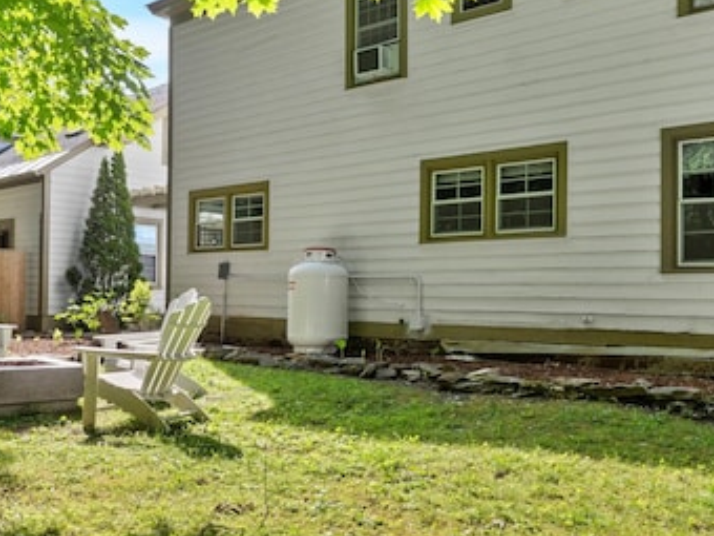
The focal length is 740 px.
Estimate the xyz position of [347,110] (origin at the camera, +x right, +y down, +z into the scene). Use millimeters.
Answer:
(-137, -2301, 10613)

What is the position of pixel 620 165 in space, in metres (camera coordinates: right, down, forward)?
(2.92, -1.15, 8.12)

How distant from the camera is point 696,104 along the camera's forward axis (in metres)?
7.65

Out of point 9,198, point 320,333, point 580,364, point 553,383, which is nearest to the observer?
point 553,383

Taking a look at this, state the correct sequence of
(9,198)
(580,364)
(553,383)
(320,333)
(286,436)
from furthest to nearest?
(9,198) > (320,333) > (580,364) > (553,383) > (286,436)

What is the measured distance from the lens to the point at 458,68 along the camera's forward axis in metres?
9.45

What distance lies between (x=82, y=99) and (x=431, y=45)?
5.09 metres

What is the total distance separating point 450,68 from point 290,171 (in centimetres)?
305

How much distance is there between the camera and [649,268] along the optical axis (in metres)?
7.92

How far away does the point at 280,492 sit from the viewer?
4.05 meters

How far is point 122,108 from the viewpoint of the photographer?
6.14 metres

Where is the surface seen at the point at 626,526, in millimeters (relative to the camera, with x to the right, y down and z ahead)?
(1252, 1192, 3491)

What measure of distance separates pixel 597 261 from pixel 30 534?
6.55 meters

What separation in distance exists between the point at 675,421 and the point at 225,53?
363 inches

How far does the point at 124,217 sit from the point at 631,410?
43.8 ft

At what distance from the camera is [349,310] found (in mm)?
10424

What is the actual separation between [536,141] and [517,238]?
118cm

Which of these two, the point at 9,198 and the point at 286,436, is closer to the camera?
the point at 286,436

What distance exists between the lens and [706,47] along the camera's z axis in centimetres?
760

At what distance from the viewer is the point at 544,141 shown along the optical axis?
866cm

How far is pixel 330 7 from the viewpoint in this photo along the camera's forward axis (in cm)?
1080

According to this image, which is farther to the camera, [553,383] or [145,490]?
[553,383]

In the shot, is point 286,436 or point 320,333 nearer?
point 286,436
